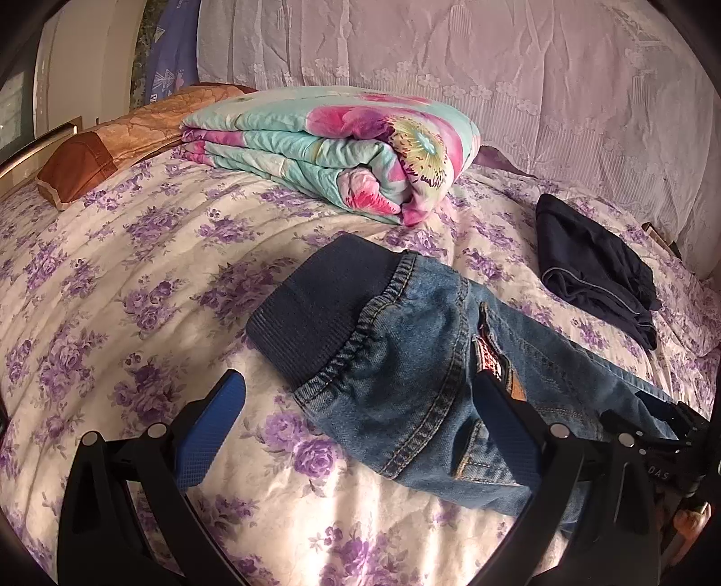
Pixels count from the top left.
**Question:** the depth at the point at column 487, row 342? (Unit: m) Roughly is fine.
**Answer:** I'd estimate 0.14 m.

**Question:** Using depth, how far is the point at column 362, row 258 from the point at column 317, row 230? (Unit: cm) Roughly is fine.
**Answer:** Straight line: 12 cm.

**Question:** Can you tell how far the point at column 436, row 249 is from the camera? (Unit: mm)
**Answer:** About 265 mm.

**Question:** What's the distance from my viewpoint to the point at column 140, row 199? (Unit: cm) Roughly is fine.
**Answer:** I'd estimate 25 cm.

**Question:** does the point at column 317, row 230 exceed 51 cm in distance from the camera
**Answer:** No.

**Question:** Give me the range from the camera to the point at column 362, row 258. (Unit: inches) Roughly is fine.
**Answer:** 6 in or so.

